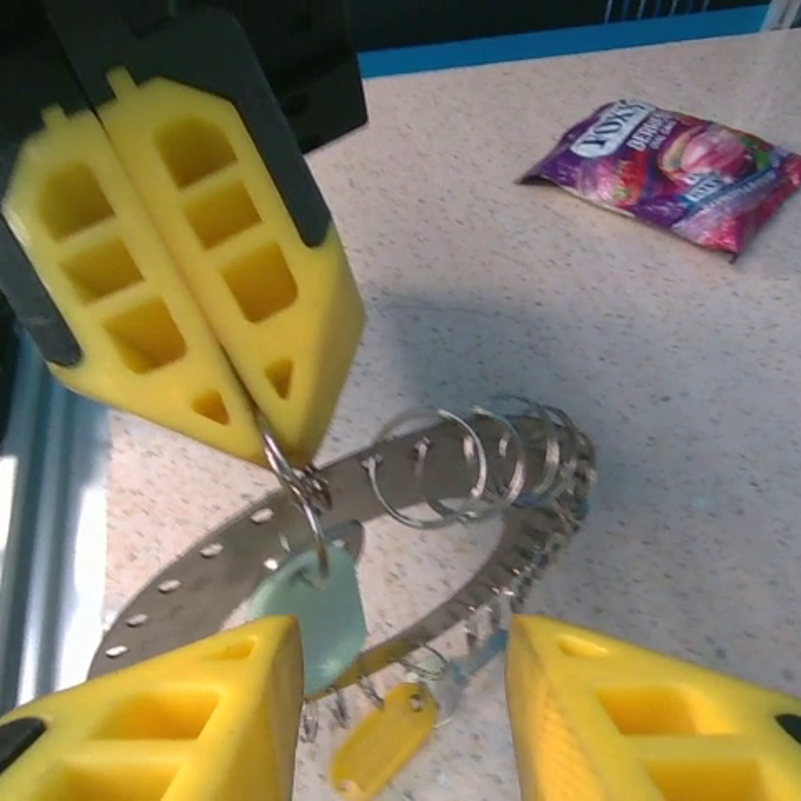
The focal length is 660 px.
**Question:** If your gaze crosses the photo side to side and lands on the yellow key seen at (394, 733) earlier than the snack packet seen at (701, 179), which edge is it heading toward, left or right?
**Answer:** right

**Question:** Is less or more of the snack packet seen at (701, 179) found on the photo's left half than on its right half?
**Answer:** less

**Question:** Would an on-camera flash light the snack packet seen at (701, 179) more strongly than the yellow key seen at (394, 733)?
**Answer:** no

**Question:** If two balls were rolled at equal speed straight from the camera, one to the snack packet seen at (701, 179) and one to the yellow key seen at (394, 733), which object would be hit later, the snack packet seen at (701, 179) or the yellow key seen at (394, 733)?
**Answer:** the snack packet

